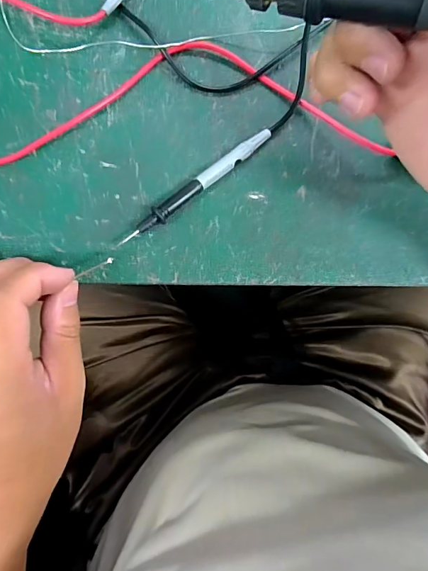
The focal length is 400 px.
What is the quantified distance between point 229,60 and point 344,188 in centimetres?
11.1

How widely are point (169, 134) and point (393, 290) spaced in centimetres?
32.4

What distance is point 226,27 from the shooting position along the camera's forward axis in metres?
0.24

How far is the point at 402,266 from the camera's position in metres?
0.27

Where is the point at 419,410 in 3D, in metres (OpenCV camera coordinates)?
(0.228, 0.136, 0.498)

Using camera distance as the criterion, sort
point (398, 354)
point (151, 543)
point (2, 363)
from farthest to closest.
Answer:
point (398, 354), point (151, 543), point (2, 363)

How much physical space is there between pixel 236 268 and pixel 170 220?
1.98 inches

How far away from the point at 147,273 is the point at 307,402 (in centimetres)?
22.0

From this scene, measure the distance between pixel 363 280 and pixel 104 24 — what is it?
23.0cm

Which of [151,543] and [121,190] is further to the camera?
[151,543]

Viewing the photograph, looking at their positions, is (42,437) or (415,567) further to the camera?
(415,567)

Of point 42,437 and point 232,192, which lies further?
point 232,192

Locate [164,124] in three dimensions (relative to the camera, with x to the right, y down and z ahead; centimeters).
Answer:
(-3.2, -10.2, 24.2)

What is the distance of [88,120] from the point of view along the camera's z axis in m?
0.23

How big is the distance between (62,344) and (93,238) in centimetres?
6.4

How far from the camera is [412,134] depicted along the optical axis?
0.660ft

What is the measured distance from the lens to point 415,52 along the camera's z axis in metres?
0.17

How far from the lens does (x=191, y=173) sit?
0.24m

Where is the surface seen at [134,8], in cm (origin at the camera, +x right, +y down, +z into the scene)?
(-5.0, -17.7, 23.4)

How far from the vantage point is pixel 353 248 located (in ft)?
0.87

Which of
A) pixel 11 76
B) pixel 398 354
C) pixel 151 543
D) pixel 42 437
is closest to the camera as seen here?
pixel 42 437

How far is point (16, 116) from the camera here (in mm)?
226

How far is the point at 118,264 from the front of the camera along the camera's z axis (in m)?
0.24
